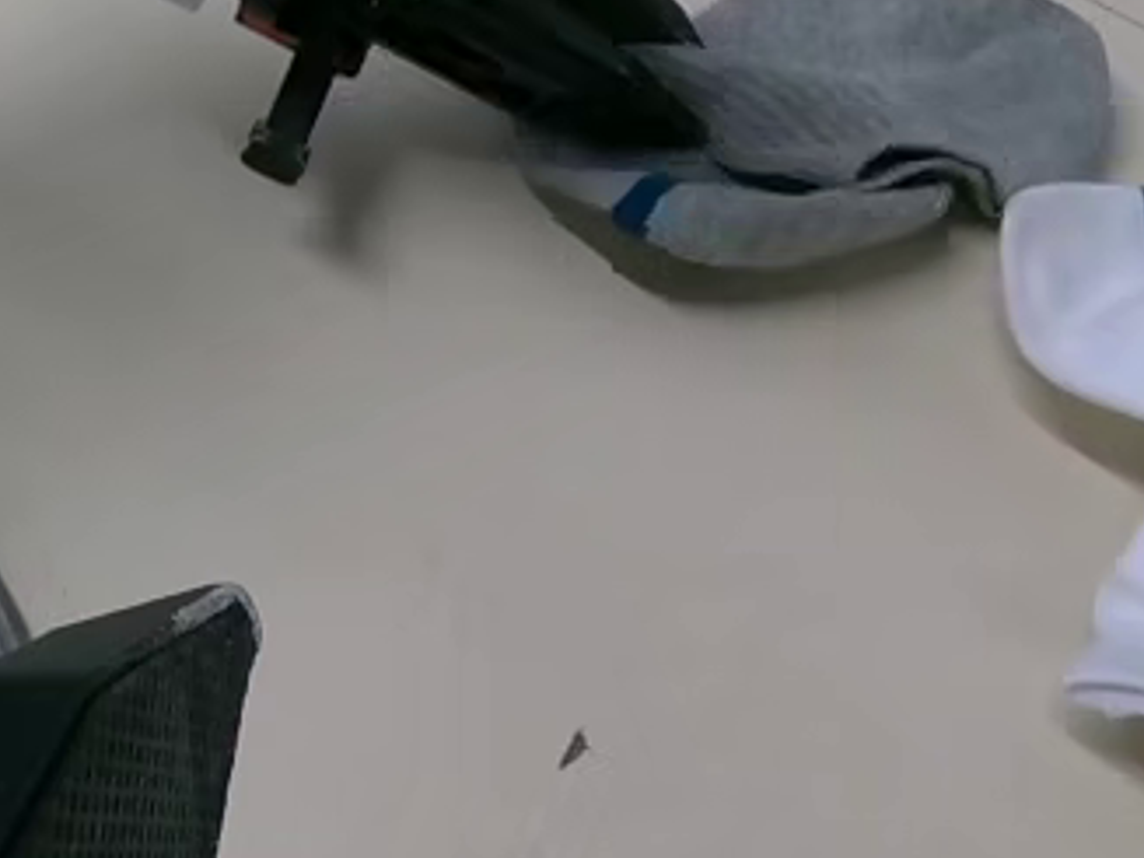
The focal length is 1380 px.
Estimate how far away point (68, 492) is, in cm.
24.9
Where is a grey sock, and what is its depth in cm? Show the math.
Pixel: (872, 110)
Edge pixels: (534, 182), (1096, 36)
Size in pixels = √((1096 − 534)² + (182 − 36)²) = 581 px
Real size ≈ 13.0 cm
Distance from the camera = focal length × real size ÷ size in pixels = 1380 × 13.0 ÷ 581 = 30.9 cm
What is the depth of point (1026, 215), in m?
0.27
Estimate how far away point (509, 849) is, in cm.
20.4
